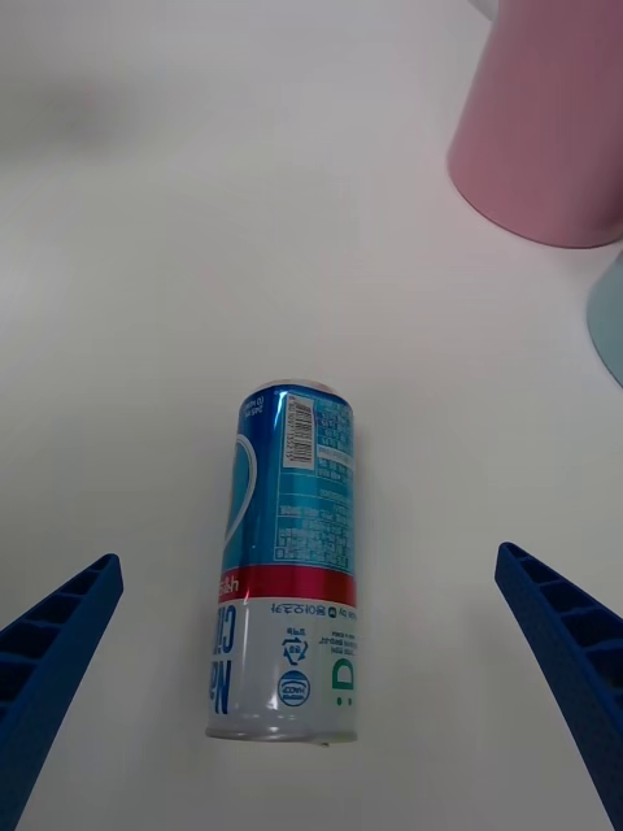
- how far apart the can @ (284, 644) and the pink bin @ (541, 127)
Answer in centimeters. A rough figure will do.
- 32 centimeters
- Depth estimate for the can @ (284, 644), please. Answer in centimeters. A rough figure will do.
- 17 centimeters
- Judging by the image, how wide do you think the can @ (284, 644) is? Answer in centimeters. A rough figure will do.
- 5 centimeters
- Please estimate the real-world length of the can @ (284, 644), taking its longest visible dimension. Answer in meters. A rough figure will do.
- 0.13 meters
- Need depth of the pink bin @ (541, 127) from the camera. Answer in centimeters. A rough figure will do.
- 30 centimeters
